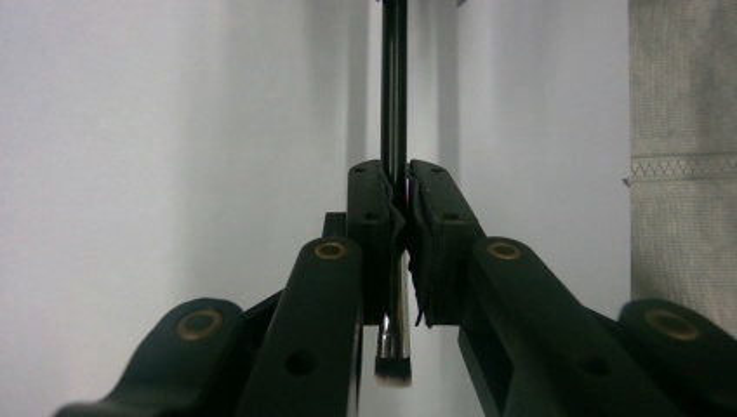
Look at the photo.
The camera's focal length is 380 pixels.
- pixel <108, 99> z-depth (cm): 16.1
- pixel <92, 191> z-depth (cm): 16.0
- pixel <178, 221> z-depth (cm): 15.8
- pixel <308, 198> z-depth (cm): 15.5
